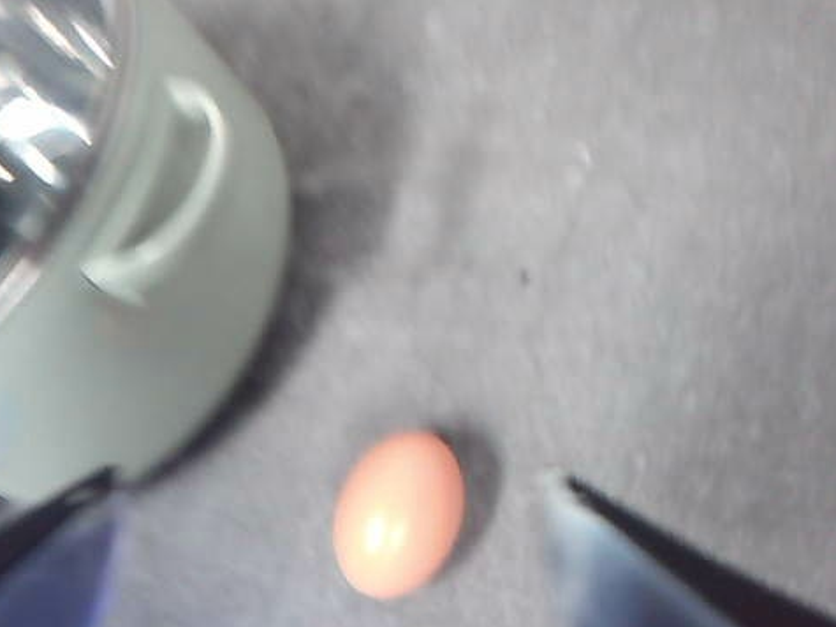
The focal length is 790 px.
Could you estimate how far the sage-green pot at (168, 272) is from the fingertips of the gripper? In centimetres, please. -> Approximately 14.7 centimetres
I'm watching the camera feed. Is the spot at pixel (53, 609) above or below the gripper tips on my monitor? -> Below
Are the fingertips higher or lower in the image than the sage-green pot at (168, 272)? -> Lower
